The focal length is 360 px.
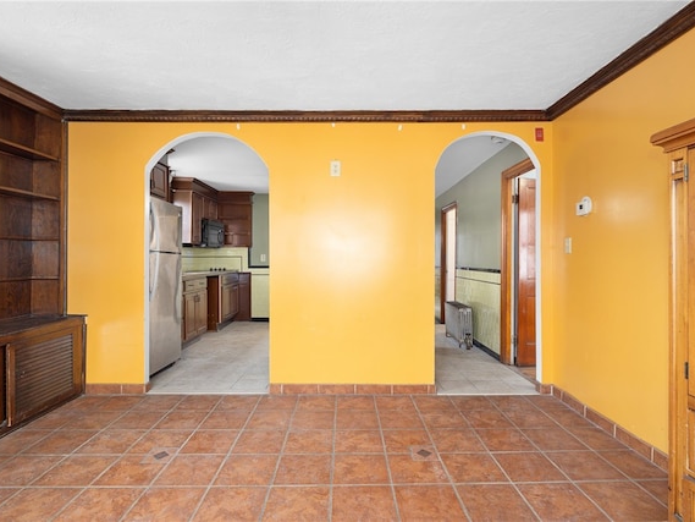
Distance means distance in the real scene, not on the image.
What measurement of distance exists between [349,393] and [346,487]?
4.21 feet

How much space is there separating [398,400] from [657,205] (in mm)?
2271

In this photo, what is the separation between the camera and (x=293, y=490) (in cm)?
186

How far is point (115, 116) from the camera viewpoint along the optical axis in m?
3.19

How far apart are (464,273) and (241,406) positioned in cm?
379

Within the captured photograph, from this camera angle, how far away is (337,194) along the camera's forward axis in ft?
10.5

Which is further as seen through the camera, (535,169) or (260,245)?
(260,245)

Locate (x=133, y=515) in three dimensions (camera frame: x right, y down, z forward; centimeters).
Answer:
(-101, 120, 170)

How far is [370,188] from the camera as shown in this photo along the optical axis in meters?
3.18

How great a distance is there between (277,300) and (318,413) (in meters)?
1.02

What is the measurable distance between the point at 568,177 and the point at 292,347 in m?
2.78

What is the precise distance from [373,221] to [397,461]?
1.88 metres

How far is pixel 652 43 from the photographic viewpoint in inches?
80.5

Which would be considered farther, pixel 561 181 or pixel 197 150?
pixel 197 150

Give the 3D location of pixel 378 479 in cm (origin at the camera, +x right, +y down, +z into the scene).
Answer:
(17, 120, 194)

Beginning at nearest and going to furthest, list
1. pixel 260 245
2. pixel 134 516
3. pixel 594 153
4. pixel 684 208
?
1. pixel 684 208
2. pixel 134 516
3. pixel 594 153
4. pixel 260 245

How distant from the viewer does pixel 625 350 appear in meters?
2.30

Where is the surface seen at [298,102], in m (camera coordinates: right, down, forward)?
(-0.40, -1.32, 2.97)

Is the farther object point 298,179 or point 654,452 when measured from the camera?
point 298,179

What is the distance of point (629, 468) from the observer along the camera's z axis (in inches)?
79.7

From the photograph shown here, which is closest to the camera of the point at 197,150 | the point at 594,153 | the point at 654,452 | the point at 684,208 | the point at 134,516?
the point at 684,208

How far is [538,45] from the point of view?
2159 millimetres

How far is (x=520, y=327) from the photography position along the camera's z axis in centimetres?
400
